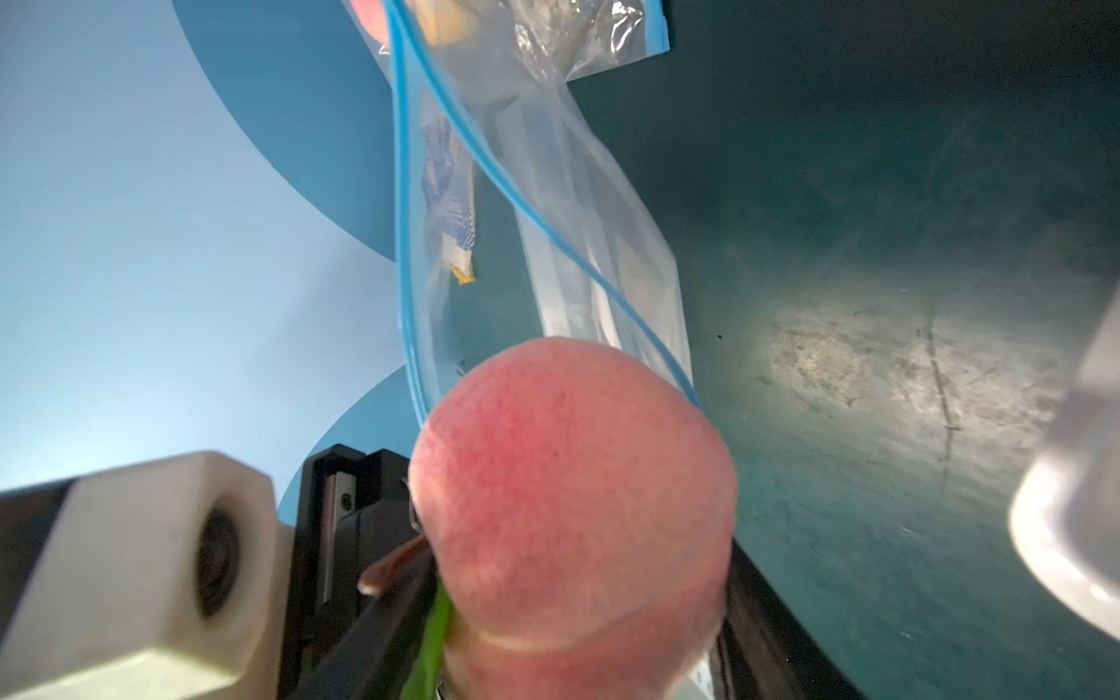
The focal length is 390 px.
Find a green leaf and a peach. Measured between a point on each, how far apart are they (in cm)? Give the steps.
Green leaf: pixel (417, 676), depth ≈ 7.0 cm
Peach: pixel (573, 472), depth ≈ 7.2 cm
Offset in the image plane ≈ 4.4 cm
Depth offset = 7.2 - 7.0 = 0.2 cm
Straight-line distance = √(offset in the image plane² + depth offset²) = √(4.4² + 0.2²) = 4.4 cm
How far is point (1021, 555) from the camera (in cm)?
14.8
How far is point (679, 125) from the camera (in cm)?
20.2
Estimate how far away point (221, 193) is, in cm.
49.1
